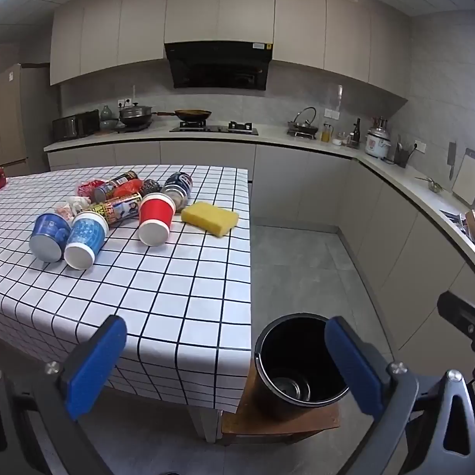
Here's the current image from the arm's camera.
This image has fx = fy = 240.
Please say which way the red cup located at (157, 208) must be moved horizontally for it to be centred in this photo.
right

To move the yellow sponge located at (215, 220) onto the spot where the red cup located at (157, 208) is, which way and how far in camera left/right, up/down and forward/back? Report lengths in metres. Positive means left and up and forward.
(+0.097, +0.017, -0.042)

